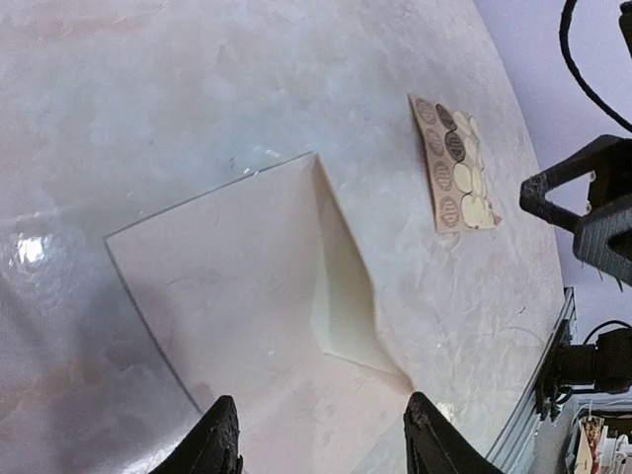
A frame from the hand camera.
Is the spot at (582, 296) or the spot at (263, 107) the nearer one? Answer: The spot at (263, 107)
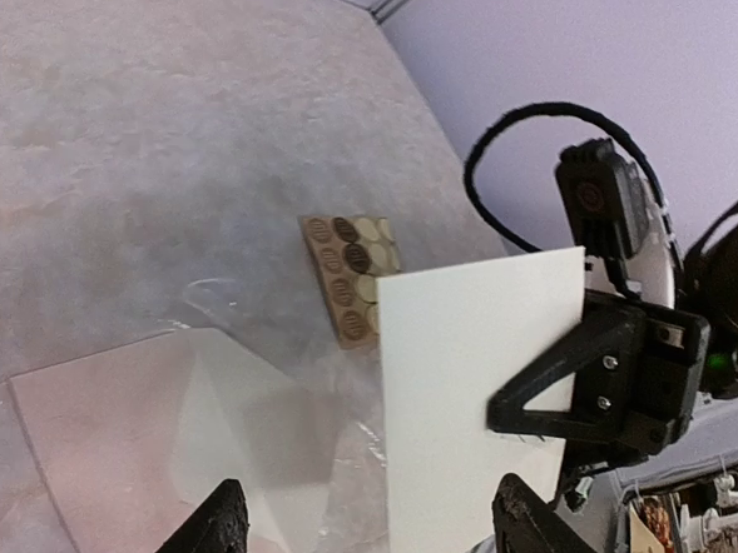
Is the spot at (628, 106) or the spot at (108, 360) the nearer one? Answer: The spot at (108, 360)
